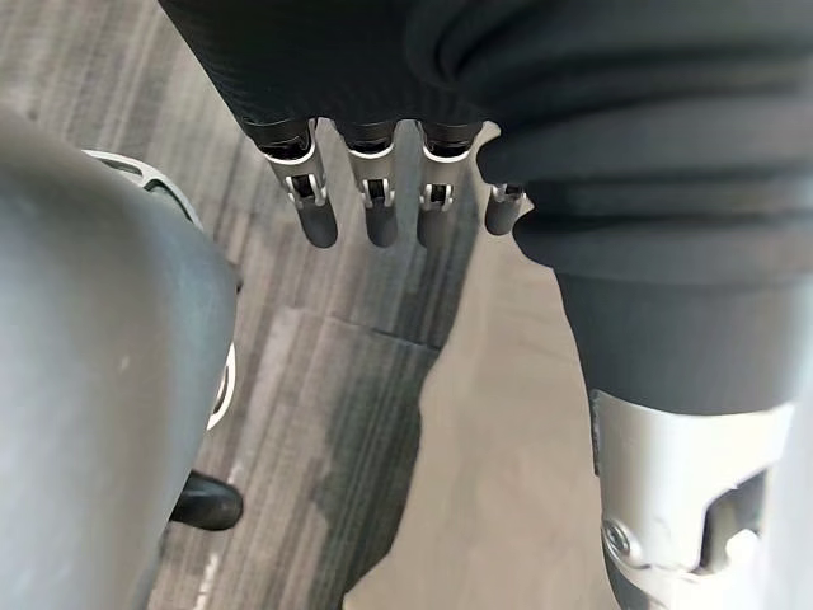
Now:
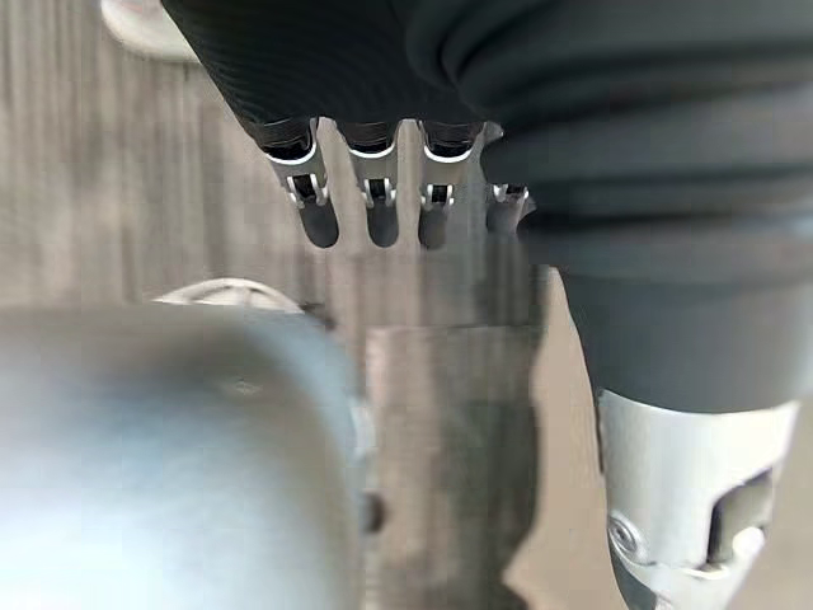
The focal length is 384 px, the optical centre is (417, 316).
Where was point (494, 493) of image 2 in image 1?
[370, 516]
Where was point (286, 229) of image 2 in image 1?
[221, 176]
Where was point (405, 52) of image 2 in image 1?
on the gripper
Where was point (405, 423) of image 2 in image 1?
[293, 416]
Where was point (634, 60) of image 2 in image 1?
on the gripper
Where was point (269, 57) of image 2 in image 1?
on the gripper
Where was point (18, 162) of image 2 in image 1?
out of view
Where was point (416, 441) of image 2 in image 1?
[299, 438]
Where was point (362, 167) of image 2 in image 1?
on the gripper
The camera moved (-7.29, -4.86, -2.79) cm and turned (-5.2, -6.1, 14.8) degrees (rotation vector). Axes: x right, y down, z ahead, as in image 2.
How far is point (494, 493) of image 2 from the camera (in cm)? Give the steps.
Same point in image 1: (370, 516)
Lens distortion: small
Corrected for the turn = (370, 516) rotated by (5.2, 6.1, -14.8) degrees = (458, 474)
Parallax in x = 458 - 494 = -36 px
Pixels from centre = 458 - 417 = 41 px
Depth = (focal length × move right - pixels from centre × move ahead) / parallax = (384 × (-7.29) - 41 × (-2.79)) / (-36) = (-2799.36 - (-114.39)) / (-36) = -2684.97 / (-36) = 74.6 cm
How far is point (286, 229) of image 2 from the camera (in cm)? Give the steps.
Same point in image 1: (221, 176)
Lens distortion: small
Corrected for the turn = (221, 176) rotated by (5.2, 6.1, -14.8) degrees = (232, 193)
Parallax in x = 232 - 286 = -54 px
Pixels from centre = 232 - 417 = -185 px
Depth = (focal length × move right - pixels from centre × move ahead) / parallax = (384 × (-7.29) - (-185) × (-2.79)) / (-54) = (-2799.36 - 516.15) / (-54) = -3315.51 / (-54) = 61.4 cm
